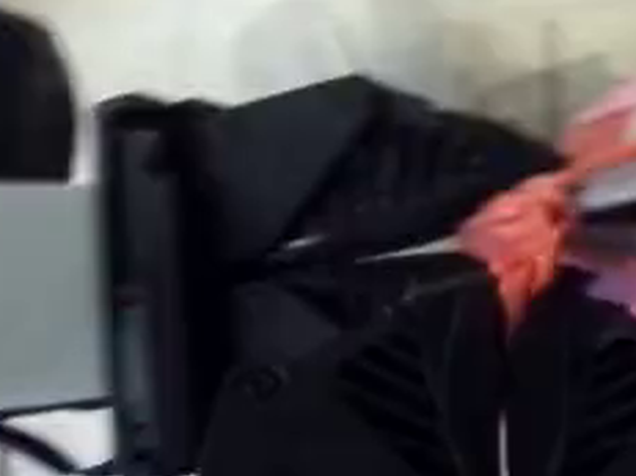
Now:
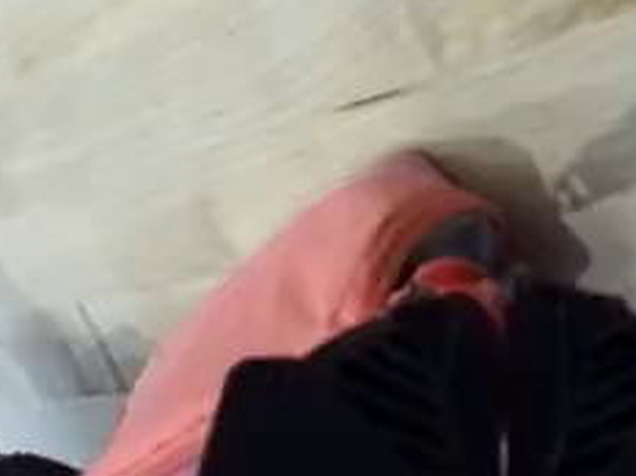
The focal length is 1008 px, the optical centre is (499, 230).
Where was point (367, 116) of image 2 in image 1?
out of view
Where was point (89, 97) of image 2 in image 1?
out of view
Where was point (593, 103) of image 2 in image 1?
out of view
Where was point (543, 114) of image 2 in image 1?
out of view
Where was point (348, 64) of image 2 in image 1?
out of view
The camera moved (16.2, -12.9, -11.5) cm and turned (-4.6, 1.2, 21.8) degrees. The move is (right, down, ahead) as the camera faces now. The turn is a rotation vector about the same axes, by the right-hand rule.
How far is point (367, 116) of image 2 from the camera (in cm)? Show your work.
Same point in image 1: out of view, so can't triangulate
Estimated depth ≈ 30.8 cm
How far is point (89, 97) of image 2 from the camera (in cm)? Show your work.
Same point in image 1: out of view, so can't triangulate
Estimated depth ≈ 38.2 cm
